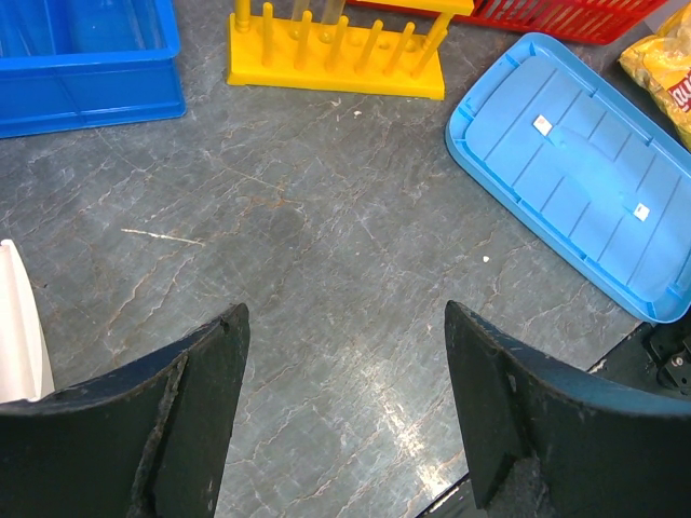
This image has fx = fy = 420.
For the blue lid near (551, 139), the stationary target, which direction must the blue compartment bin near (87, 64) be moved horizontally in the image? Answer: right
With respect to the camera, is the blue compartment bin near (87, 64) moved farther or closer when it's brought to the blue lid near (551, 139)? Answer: farther
